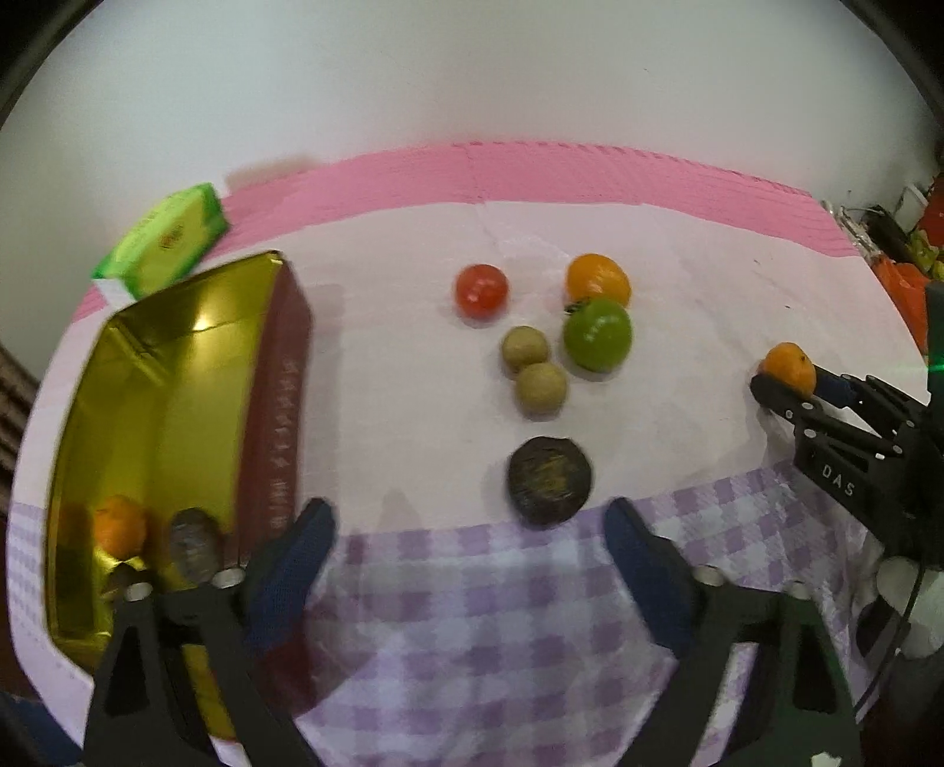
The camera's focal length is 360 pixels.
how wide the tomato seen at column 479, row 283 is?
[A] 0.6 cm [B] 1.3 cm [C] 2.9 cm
C

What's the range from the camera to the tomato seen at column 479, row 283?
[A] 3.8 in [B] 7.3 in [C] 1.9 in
B

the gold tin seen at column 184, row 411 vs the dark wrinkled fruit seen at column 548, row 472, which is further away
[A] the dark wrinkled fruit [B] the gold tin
B

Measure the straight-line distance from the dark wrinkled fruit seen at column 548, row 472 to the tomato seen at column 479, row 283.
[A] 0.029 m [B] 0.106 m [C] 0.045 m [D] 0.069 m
B

